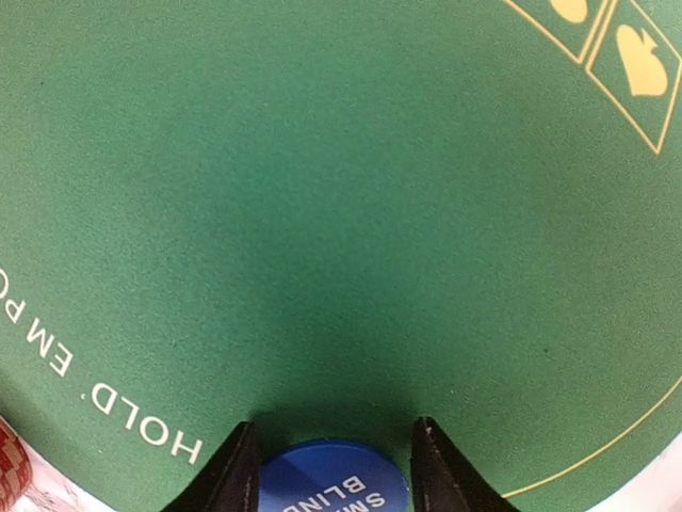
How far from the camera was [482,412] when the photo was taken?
0.097 m

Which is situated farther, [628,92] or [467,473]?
[628,92]

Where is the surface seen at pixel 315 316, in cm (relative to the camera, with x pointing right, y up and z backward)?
(-0.4, -1.6, -9.2)

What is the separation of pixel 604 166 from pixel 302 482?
0.438 ft

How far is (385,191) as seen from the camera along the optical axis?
0.090 m

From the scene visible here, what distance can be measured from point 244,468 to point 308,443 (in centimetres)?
2.2

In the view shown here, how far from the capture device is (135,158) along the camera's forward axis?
3.37 inches

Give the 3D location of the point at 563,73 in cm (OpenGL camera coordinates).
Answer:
(7.2, 5.6, -8.9)

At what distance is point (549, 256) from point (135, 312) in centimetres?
11.7

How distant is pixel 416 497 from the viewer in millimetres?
86

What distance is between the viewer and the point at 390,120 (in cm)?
8.8

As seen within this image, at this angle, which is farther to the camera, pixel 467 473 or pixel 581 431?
pixel 581 431

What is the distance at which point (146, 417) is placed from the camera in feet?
0.302

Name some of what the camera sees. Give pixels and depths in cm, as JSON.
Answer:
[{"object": "blue blind button", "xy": [333, 486], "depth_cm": 9.3}]

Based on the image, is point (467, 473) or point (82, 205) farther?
point (82, 205)

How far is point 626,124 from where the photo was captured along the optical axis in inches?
3.59

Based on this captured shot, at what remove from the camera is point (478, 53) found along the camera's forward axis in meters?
0.087

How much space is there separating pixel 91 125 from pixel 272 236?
62 millimetres
